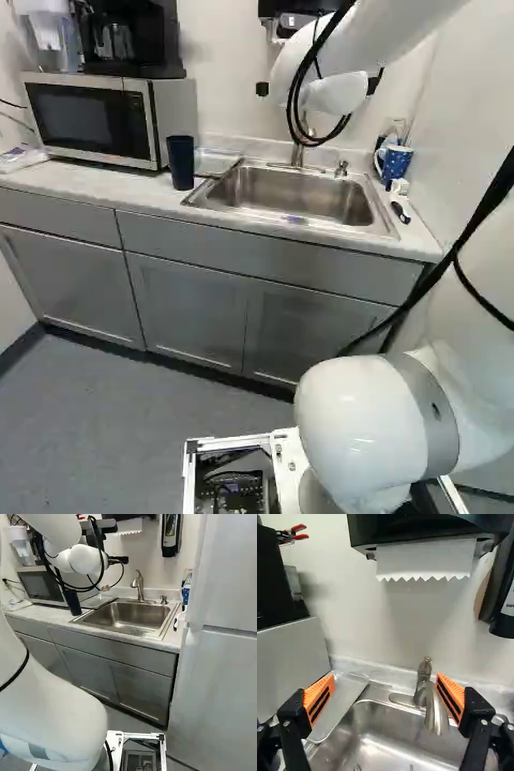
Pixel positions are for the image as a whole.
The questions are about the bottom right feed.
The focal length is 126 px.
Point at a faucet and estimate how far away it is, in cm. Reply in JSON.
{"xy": [435, 712], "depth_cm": 25.6}
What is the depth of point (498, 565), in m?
0.31
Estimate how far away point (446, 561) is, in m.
0.23
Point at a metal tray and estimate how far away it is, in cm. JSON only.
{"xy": [339, 709], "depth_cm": 46.9}
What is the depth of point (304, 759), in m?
0.08
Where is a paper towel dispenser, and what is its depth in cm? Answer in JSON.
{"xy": [427, 529], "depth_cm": 20.2}
